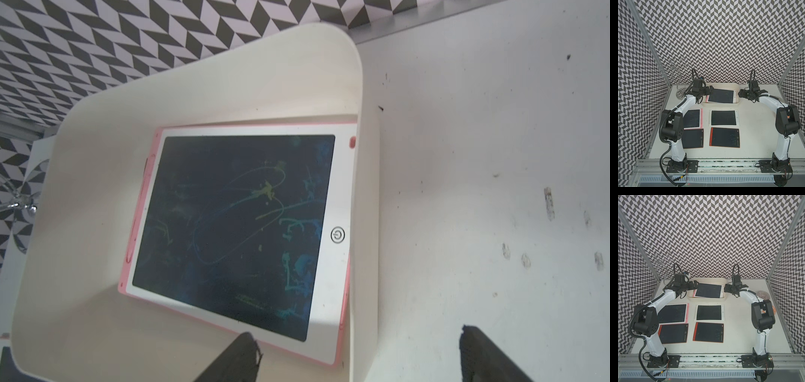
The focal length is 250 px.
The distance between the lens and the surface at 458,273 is seventeen centimetres.
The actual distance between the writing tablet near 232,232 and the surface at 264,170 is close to six centimetres.
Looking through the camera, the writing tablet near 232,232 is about twenty-six centimetres away.
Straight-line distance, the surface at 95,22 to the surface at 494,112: forty-three centimetres.
